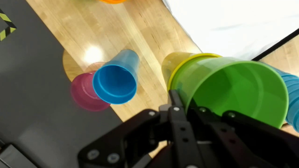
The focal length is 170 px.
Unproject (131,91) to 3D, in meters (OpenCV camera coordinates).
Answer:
(-0.038, 0.016, 0.373)

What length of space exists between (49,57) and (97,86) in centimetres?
150.0

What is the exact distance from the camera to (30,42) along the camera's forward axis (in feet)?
5.008

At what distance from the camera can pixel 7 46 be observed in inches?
61.33

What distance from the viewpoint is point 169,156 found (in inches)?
3.31

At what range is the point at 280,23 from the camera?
39.8cm

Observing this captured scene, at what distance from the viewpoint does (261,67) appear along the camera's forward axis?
6.03 inches

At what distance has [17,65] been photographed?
64.38 inches

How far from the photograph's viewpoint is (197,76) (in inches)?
5.72

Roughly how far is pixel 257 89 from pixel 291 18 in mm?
335

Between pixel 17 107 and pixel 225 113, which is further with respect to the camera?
pixel 17 107

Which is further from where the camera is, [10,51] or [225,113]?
[10,51]

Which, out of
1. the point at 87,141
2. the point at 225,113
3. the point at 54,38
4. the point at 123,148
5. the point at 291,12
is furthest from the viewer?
the point at 87,141

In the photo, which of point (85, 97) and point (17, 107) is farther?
point (17, 107)

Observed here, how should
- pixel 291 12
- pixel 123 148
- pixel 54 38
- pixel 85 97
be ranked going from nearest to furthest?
pixel 123 148 < pixel 291 12 < pixel 85 97 < pixel 54 38

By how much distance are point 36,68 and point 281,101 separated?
1915mm

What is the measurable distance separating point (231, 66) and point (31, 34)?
1.765m

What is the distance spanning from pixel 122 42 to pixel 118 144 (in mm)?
391

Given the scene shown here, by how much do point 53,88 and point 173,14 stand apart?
1681 mm

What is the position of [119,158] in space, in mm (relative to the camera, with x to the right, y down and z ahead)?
(-15, 36, 84)

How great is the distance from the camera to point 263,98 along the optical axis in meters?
0.177

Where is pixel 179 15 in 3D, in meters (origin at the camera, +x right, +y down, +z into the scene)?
(0.070, -0.162, 0.402)

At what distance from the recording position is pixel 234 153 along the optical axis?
76mm
